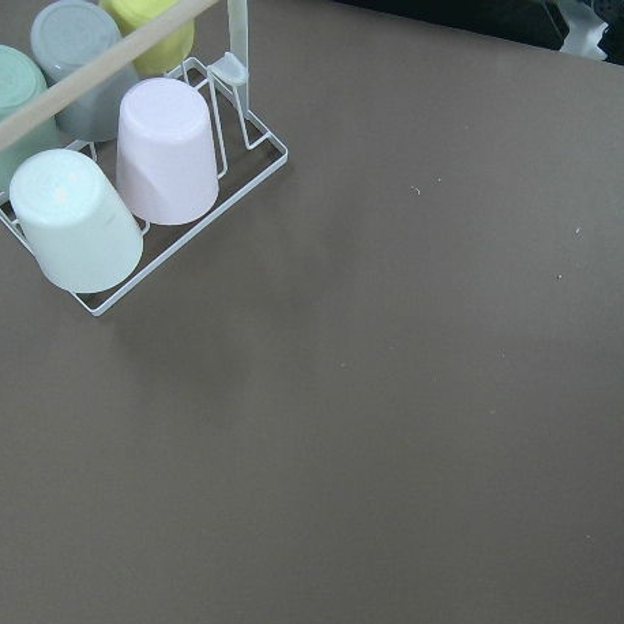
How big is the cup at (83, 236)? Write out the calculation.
Physical size ≈ 10.2 cm
Endpoints: (40, 154), (110, 286)
Apparent size = √((110 − 40)² + (286 − 154)²) = 149 px
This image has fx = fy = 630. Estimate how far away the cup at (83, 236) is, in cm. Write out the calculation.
Depth = focal length × physical size / apparent size = 630 × 10.2 / 149 = 43.1 cm
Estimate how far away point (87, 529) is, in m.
0.498
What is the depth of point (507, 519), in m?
0.550
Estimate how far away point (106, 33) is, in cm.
43.5
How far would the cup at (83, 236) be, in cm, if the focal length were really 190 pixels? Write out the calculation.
Depth = focal length × physical size / apparent size = 190 × 10.2 / 149 = 13.0 cm
